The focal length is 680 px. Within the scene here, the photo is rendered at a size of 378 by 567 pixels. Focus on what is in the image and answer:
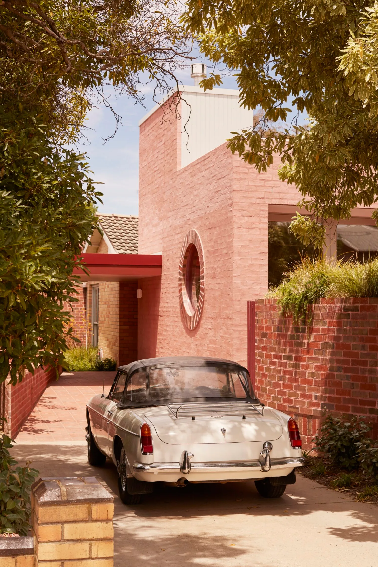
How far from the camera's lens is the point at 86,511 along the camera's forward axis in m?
3.25

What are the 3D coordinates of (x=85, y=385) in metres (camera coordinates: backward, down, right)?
(-18.71, 2.78, -2.82)

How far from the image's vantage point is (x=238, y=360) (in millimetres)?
12409

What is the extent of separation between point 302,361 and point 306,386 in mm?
372

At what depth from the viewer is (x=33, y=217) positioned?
5333 millimetres

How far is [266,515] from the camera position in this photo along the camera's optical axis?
680cm

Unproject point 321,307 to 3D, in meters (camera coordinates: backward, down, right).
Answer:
(-9.42, 0.33, 1.83)

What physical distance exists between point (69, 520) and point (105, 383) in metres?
15.4

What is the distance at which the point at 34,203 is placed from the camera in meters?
5.70

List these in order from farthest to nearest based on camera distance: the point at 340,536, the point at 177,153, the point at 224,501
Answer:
the point at 177,153 → the point at 224,501 → the point at 340,536

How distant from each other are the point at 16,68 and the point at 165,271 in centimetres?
1043

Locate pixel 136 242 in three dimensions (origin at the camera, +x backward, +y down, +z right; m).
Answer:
(-22.38, -1.35, -1.71)

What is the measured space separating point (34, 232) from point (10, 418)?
631 cm

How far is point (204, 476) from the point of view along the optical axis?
6639mm

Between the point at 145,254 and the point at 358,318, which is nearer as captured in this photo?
the point at 358,318

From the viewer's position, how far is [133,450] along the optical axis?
6794mm

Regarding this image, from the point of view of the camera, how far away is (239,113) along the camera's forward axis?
737 inches

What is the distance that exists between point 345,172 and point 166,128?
1068cm

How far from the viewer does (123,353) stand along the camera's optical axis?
21830 millimetres

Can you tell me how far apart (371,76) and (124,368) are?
472 centimetres

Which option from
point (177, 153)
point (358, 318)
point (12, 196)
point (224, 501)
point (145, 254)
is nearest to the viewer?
point (12, 196)

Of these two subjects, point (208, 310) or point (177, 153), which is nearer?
point (208, 310)

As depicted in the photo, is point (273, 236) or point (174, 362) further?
point (273, 236)
